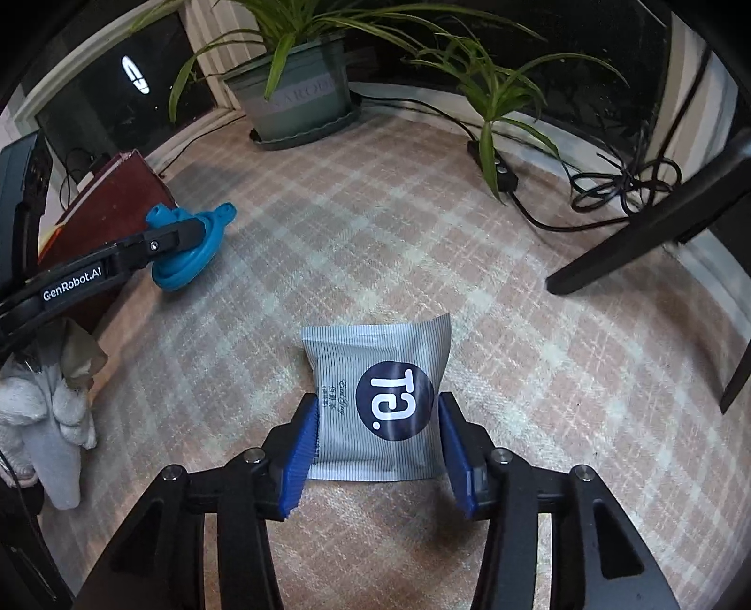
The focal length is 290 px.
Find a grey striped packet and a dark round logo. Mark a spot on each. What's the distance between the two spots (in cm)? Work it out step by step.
Grey striped packet: pixel (379, 376), depth ≈ 12.4 cm
Dark round logo: pixel (394, 394), depth ≈ 11.9 cm
Offset across the image ≈ 1.0 cm
Depth offset = 12.4 − 11.9 = 0.5 cm
Total distance = √(offset across the image² + depth offset²) = √(1.0² + 0.5²) = 1.1 cm
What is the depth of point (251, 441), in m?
0.13
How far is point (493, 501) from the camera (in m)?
0.06
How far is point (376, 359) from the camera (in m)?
0.13
